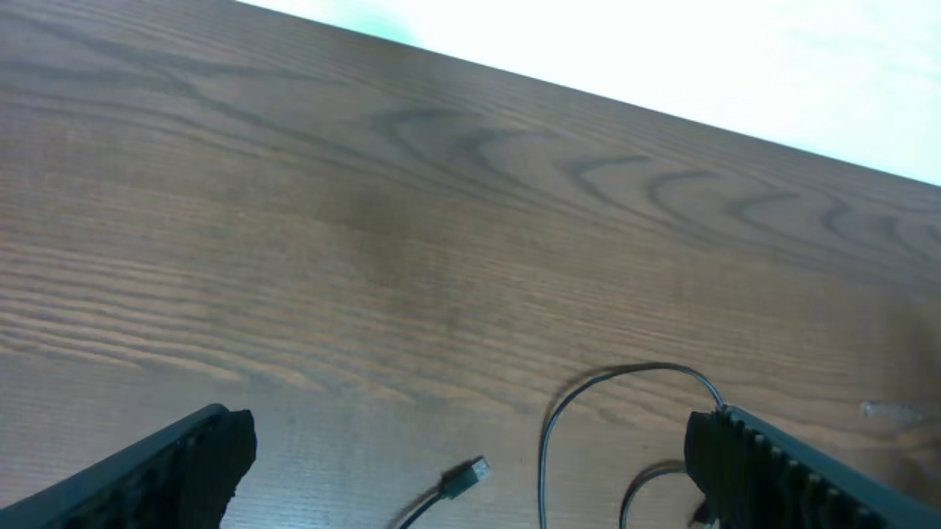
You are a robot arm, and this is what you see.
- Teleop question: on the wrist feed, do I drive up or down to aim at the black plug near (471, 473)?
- It's down.
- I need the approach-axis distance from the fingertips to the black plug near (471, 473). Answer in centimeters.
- Still 20.4 centimeters.
